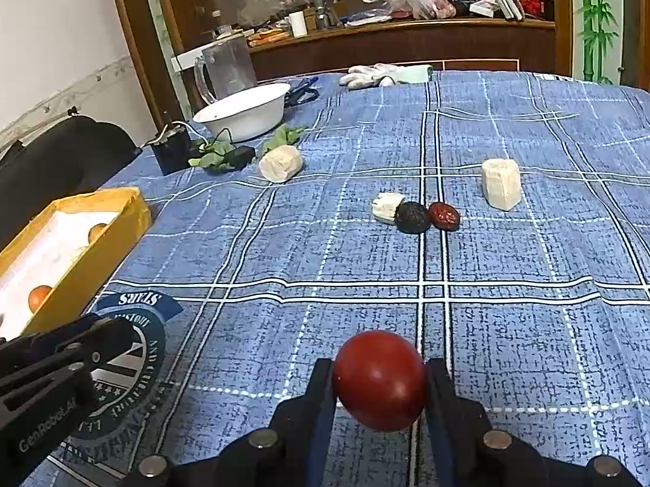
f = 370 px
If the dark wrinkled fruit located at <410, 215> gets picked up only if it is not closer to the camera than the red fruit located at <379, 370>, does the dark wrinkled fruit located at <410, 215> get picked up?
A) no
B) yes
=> B
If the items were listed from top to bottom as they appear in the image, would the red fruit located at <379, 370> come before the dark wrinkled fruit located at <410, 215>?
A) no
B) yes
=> A
